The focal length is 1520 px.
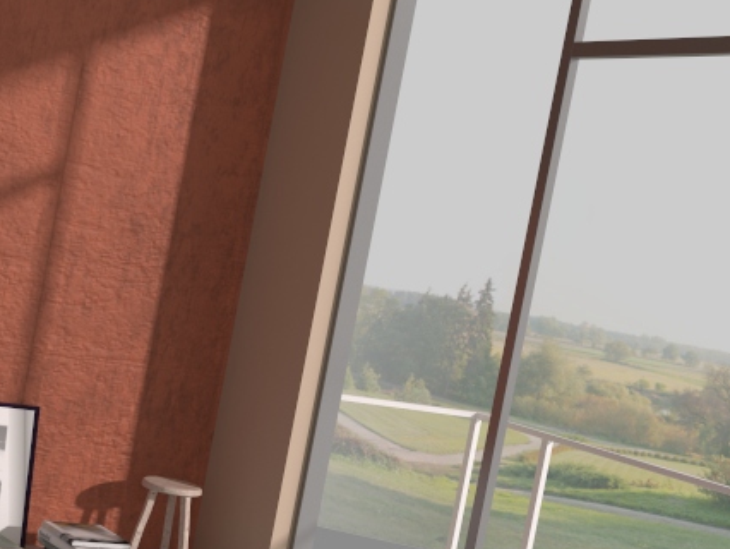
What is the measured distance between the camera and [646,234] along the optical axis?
22448 mm

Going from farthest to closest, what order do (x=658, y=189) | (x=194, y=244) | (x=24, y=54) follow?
1. (x=658, y=189)
2. (x=194, y=244)
3. (x=24, y=54)

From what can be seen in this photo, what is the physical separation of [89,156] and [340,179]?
38.3 inches

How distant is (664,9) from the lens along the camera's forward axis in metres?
22.5

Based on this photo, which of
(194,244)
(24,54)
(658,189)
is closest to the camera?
(24,54)

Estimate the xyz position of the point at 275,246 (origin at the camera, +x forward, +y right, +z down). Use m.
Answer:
(6.11, -0.36, -0.11)

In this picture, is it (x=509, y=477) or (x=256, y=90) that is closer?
(x=256, y=90)

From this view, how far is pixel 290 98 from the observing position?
20.3ft

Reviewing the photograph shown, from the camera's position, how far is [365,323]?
74.7 feet

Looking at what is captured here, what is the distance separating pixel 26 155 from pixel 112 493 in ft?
4.61

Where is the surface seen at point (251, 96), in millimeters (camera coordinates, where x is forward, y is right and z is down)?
(6207, -466, -723)

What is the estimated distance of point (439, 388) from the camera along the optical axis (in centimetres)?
2266

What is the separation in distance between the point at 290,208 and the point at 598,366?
55.5ft

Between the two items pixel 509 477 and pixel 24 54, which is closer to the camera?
pixel 24 54

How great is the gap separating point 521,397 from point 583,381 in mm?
907

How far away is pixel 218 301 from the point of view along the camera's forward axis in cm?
622

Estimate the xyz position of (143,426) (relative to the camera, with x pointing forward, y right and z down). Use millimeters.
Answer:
(6088, -897, 614)

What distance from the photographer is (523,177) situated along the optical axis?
2261 cm

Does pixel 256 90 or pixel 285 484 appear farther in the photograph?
pixel 256 90

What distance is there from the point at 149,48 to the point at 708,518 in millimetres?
17920

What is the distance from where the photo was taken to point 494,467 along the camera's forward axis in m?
5.07

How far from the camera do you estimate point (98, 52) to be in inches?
229

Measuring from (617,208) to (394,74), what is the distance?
17.0m
